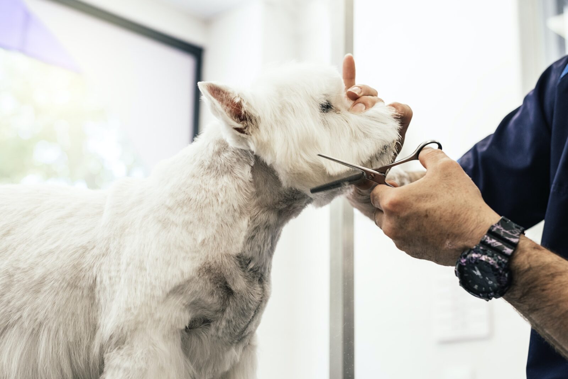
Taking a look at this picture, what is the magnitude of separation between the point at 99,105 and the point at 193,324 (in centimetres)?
191

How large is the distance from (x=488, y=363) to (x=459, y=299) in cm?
14

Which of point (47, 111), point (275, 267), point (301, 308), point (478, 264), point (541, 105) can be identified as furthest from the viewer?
point (47, 111)

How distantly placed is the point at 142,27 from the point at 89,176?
0.85 meters

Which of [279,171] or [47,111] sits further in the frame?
[47,111]

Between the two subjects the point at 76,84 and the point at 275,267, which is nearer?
the point at 275,267

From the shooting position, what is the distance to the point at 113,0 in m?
2.20

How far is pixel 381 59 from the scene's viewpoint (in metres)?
1.02

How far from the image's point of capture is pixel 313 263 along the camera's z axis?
146 cm

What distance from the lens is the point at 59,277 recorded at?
1.96 ft

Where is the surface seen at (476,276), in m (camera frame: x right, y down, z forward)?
(0.26, 0.12, 0.59)

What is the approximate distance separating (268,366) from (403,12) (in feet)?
3.02

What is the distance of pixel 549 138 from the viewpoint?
920 millimetres

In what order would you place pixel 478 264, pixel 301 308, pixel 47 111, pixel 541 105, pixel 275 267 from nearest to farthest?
pixel 478 264 < pixel 541 105 < pixel 301 308 < pixel 275 267 < pixel 47 111

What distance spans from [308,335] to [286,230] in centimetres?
64

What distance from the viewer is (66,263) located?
1.99 feet

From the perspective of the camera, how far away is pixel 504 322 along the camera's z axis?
96 centimetres

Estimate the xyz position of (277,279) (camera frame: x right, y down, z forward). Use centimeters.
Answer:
(-3, 35, 170)

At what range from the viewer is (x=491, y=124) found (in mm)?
1040

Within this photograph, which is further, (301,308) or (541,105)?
(301,308)

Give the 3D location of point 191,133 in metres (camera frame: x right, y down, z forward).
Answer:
(-0.54, -0.33, 2.53)

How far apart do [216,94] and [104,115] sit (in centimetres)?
182

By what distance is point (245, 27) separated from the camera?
209cm
